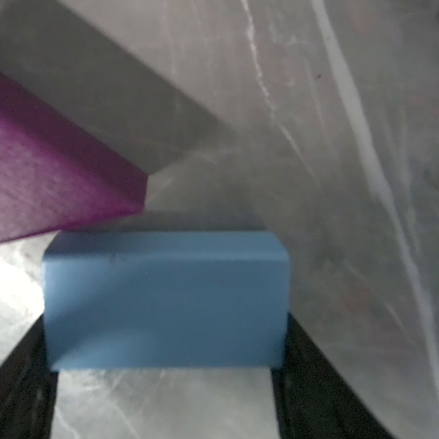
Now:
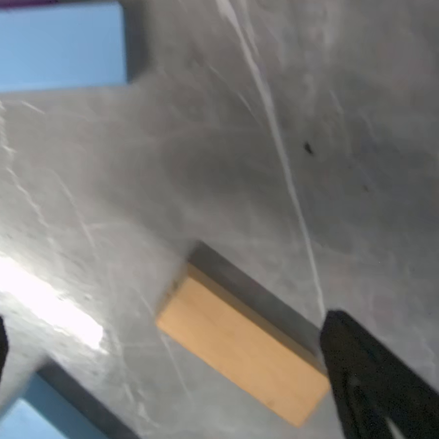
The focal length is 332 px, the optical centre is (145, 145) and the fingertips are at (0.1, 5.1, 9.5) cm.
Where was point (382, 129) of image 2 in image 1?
out of view
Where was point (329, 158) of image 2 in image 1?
out of view
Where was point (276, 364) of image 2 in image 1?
out of view
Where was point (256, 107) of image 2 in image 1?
[410, 322]
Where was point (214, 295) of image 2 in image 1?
out of view
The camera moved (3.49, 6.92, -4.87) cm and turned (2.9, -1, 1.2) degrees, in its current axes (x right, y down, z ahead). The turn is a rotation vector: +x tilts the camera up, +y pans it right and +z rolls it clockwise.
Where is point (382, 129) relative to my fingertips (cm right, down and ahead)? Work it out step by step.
Same point in image 1: out of view, so can't triangulate
Depth by eye ≈ 14.6 cm
Right of the camera = (x - centre x) * depth / focal length = (382 - 145) * 14.6 / 332 = 10.4 cm
Down from the camera = (y - centre y) * depth / focal length = (129 - 145) * 14.6 / 332 = -0.7 cm
Offset = (right, down, depth) - fingertips = (10.4, -0.7, 14.6) - (0.1, 5.1, 9.5) = (10.3, -5.8, 5.1) cm
Between the fingers? no
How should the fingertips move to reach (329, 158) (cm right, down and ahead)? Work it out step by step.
Same point in image 1: out of view, so can't triangulate
Depth by eye ≈ 14.7 cm
Right of the camera = (x - centre x) * depth / focal length = (329 - 145) * 14.7 / 332 = 8.1 cm
Down from the camera = (y - centre y) * depth / focal length = (158 - 145) * 14.7 / 332 = 0.6 cm
Offset = (right, down, depth) - fingertips = (8.1, 0.6, 14.7) - (0.1, 5.1, 9.5) = (8.0, -4.5, 5.2) cm
Between the fingers? no
